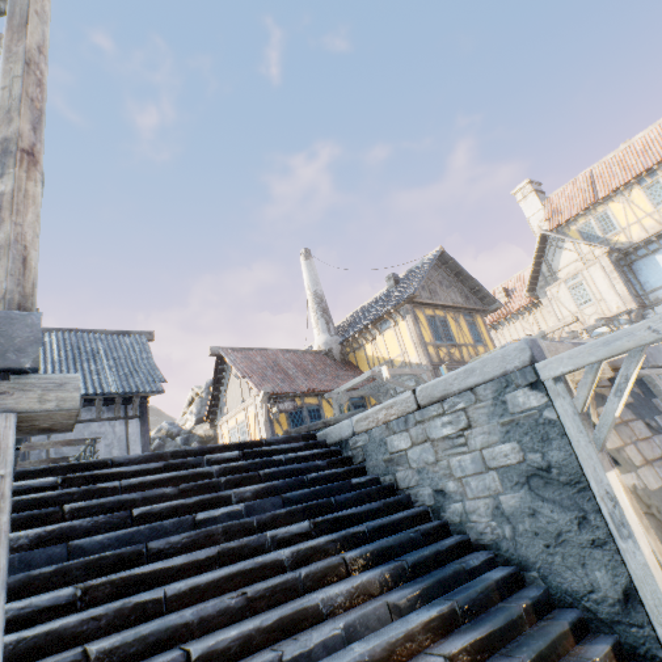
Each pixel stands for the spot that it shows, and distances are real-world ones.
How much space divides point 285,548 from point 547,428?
2.99 metres

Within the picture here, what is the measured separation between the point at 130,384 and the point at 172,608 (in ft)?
33.4

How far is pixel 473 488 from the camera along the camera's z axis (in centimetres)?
507

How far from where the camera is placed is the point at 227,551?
4.16 m

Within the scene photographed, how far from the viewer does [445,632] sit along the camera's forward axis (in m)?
3.75

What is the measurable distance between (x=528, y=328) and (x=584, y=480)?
975 inches

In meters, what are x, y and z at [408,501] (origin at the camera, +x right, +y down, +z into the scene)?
(1.03, 2.28, 5.76)

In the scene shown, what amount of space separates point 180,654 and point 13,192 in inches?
125

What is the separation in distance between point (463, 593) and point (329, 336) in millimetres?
17726

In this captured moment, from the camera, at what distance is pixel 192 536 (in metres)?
4.26

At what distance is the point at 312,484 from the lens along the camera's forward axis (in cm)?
588

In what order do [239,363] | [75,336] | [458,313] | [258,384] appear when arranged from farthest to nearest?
[458,313] → [239,363] → [258,384] → [75,336]

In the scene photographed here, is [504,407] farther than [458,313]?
No

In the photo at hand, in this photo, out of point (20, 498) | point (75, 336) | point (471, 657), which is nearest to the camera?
point (471, 657)

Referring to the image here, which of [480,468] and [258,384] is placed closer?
[480,468]

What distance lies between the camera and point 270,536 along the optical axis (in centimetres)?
447

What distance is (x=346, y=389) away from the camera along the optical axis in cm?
1741

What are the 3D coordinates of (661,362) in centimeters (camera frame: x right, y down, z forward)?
(548, 52, 715)

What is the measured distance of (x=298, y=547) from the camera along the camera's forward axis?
171 inches

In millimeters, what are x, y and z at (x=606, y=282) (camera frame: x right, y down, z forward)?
(14180, -2523, 22005)

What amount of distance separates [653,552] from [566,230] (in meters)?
24.0

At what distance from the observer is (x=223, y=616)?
3.48m

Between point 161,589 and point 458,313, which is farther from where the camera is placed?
point 458,313
